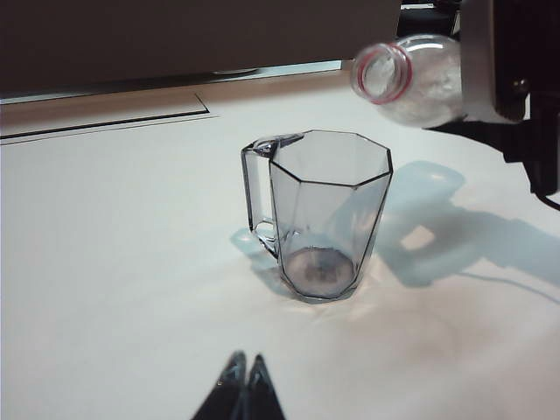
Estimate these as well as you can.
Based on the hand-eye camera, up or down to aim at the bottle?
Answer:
up
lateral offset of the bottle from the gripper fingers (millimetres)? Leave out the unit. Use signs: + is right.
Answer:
80
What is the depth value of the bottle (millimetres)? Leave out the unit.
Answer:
238
